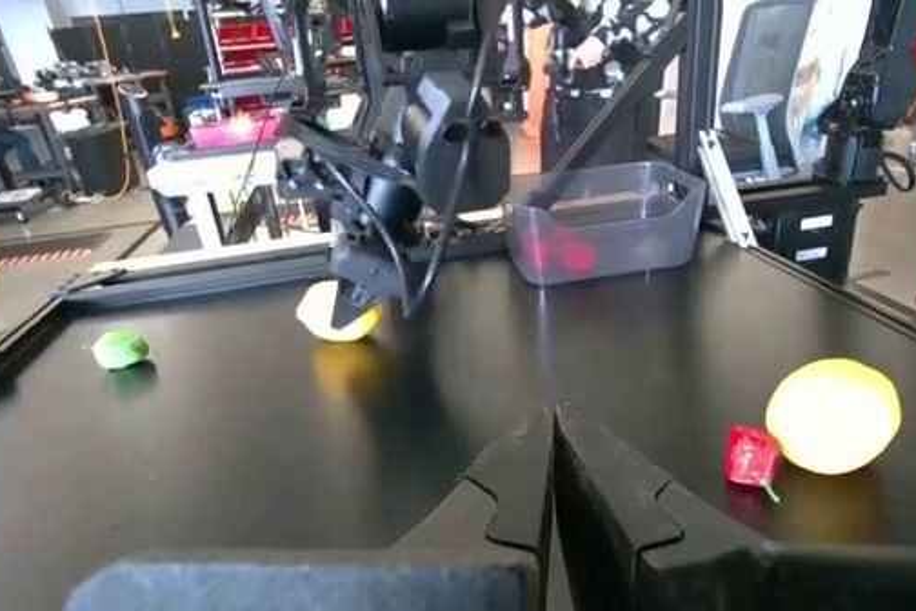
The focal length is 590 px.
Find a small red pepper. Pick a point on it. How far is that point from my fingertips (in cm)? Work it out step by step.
Where the fingertips would meet: at (556, 435), depth ~ 11.0 cm
Small red pepper: at (755, 451), depth ~ 30.6 cm
Ahead = object depth - fingertip depth = 30.6 - 11.0 = 19.6 cm
Right of the fingertips ~ 12.2 cm
Down from the fingertips ~ 4.3 cm
Straight-line distance = sqrt(ahead**2 + right**2 + down**2) = sqrt(19.6**2 + 12.2**2 + 4.3**2) = 23.5 cm
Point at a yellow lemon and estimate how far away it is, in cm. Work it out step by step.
Location: (835, 408)
Edge pixels: (782, 449), (889, 380)
Apparent size = sqrt((889 - 782)**2 + (449 - 380)**2) = 127 px
Actual size ~ 6.3 cm
Depth = focal length * actual size / apparent size = 590 * 6.3 / 127 = 29.3 cm
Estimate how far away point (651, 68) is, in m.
0.642
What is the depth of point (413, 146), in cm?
35.8
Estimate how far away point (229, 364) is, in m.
0.486
